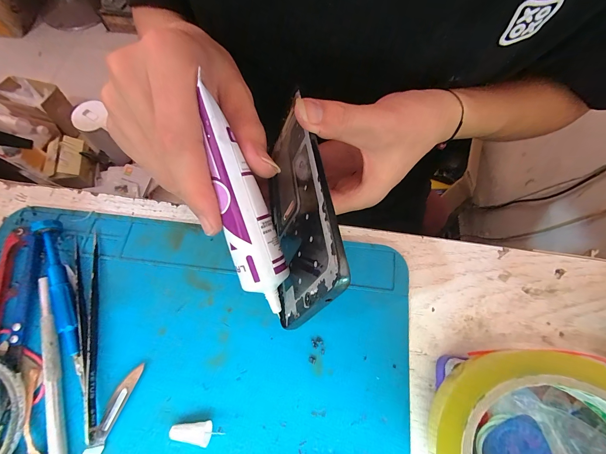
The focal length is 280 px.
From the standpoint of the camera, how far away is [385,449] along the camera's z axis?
160 mm

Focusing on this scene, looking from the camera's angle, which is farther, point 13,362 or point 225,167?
point 13,362

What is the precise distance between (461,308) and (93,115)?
49.05 inches

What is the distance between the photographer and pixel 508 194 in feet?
2.542

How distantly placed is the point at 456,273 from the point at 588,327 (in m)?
0.092

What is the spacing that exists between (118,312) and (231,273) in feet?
0.252

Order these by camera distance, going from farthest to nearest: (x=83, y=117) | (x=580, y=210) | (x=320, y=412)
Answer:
(x=83, y=117) > (x=580, y=210) > (x=320, y=412)

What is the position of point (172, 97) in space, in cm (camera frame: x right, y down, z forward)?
(-6.1, -6.1, 12.9)

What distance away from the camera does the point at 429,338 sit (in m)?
0.183

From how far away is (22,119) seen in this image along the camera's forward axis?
1.175 metres

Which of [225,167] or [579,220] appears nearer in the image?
[225,167]

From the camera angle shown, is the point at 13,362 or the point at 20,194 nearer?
the point at 13,362

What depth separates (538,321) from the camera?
19.0 centimetres

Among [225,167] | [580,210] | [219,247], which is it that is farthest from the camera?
[580,210]

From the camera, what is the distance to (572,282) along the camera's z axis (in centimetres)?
19.9

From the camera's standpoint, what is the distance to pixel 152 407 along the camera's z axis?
6.48 inches

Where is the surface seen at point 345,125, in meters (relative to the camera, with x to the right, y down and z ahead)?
(0.026, -0.062, 0.169)

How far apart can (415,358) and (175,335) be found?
0.510 feet

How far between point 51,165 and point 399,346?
144.8 cm

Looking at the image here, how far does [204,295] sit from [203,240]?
3.9 cm

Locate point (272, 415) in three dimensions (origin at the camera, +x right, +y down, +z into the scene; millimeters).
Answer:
(-18, 113, 166)

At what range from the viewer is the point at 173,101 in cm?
13.0

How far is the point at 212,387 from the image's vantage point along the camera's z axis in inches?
6.65
